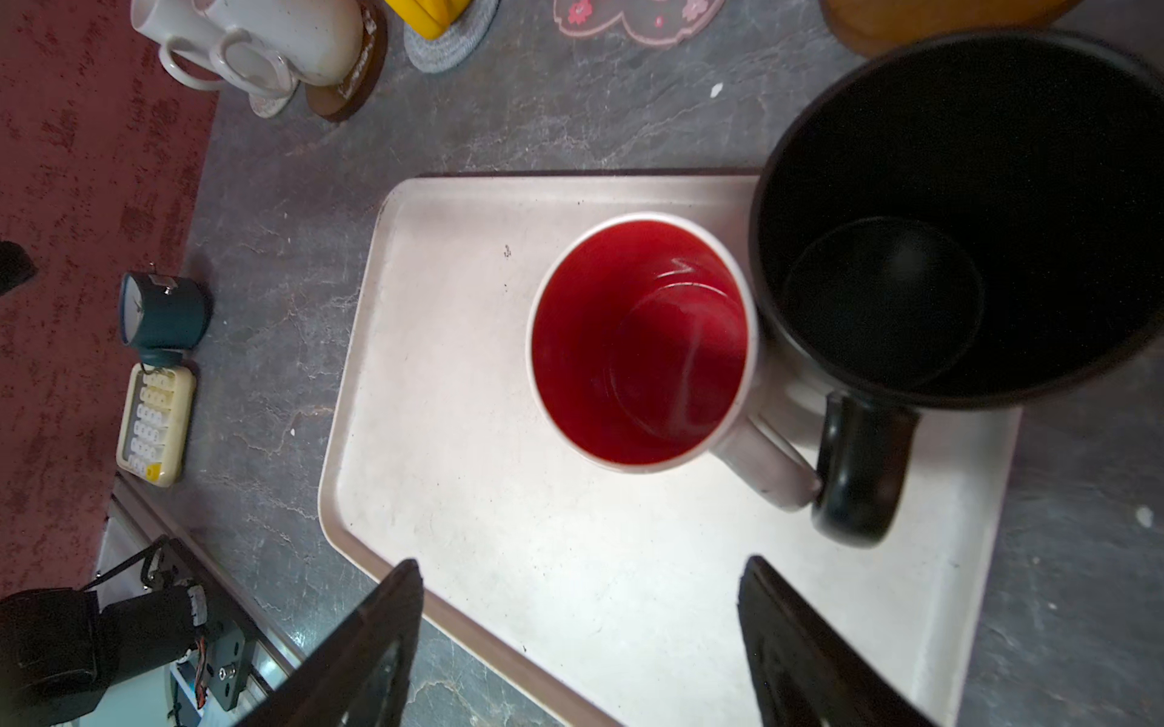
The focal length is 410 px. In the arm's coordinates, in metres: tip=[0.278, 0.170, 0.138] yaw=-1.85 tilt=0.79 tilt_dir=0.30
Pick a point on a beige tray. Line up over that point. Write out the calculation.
Beige tray: at (584, 566)
Going straight down, the gripper lands at: (697, 509)
Gap right in the picture ≈ -0.063 m
Gap up in the picture ≈ -0.034 m
Picture right, in the arm's axes = (cos(yaw), sin(yaw)) = (cos(-1.85), sin(-1.85)) = (-0.276, -0.961)
Picture up, in the arm's axes = (-sin(yaw), cos(yaw)) = (0.961, -0.276)
Move = gap right · picture right + gap up · picture up = -0.063 · (-0.276, -0.961) + (-0.034) · (0.961, -0.276) = (-0.015, 0.070) m
New position = tip + move = (0.278, 0.170) + (-0.015, 0.070) = (0.263, 0.240) m
Length of the move = √((-0.015)² + 0.070²) = 0.072 m
Lined up to begin with (within 0.02 m)? 0.072 ≥ 0.02, so no
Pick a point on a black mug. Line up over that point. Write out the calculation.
Black mug: at (992, 137)
Going straight down, the gripper lands at: (697, 509)
Gap right in the picture ≈ 0.099 m
Gap up in the picture ≈ 0.108 m
Picture right, in the arm's axes = (cos(yaw), sin(yaw)) = (cos(-1.85), sin(-1.85)) = (-0.276, -0.961)
Picture up, in the arm's axes = (-sin(yaw), cos(yaw)) = (0.961, -0.276)
Move = gap right · picture right + gap up · picture up = 0.099 · (-0.276, -0.961) + 0.108 · (0.961, -0.276) = (0.076, -0.125) m
New position = tip + move = (0.278, 0.170) + (0.076, -0.125) = (0.354, 0.045) m
Length of the move = √(0.076² + (-0.125)²) = 0.146 m
Lined up to begin with (within 0.02 m)? 0.146 ≥ 0.02, so no
